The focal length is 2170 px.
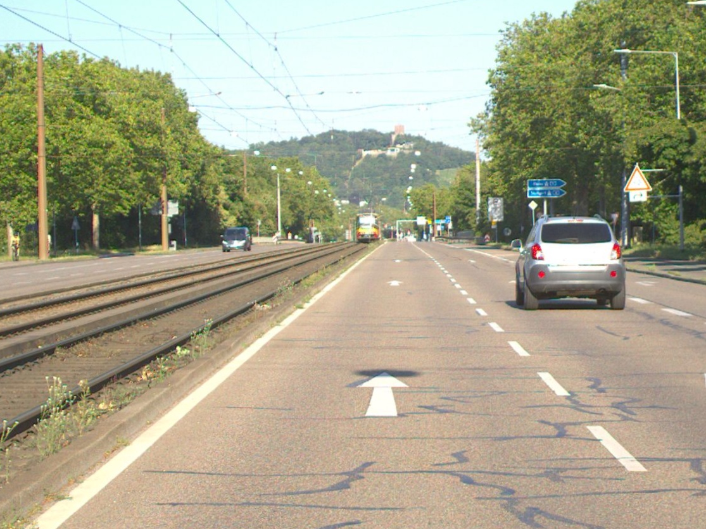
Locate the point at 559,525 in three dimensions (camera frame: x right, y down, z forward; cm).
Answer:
(105, 132, 1098)

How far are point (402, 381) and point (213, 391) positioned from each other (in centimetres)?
200

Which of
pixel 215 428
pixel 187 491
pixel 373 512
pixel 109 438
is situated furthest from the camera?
pixel 215 428

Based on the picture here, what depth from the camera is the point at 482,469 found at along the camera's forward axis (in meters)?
13.4

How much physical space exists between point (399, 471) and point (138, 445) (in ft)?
7.56

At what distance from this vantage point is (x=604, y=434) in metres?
15.5

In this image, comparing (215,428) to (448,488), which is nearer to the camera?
(448,488)

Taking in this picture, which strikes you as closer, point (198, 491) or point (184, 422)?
point (198, 491)

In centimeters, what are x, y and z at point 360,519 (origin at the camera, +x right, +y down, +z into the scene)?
(4, 129, 1103)

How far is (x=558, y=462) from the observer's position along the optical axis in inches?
540

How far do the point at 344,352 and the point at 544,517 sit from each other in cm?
1401

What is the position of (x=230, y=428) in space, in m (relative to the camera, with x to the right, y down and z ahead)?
(-0.89, 1.19, 15.86)

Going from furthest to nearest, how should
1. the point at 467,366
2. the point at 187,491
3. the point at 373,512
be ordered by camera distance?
the point at 467,366 → the point at 187,491 → the point at 373,512

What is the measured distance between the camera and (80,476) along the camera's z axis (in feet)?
41.3

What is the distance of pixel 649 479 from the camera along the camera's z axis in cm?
1282

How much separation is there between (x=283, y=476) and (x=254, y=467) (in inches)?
19.7

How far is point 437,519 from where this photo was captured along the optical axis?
434 inches

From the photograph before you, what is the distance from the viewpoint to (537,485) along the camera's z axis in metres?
12.6

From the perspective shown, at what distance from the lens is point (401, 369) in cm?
2185

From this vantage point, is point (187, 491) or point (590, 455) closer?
point (187, 491)

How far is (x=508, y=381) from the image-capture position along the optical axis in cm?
2064

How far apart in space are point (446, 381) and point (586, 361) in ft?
12.2

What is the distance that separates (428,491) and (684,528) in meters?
1.89
